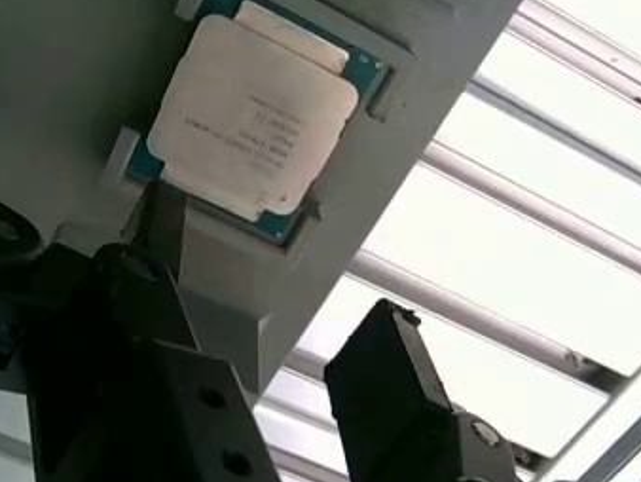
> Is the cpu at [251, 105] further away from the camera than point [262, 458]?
Yes
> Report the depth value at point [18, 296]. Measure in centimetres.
10.0 cm
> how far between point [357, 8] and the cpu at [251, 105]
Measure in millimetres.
36 mm
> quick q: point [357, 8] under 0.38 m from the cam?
Yes
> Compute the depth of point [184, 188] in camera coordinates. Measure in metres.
0.195 m
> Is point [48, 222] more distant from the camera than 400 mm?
No
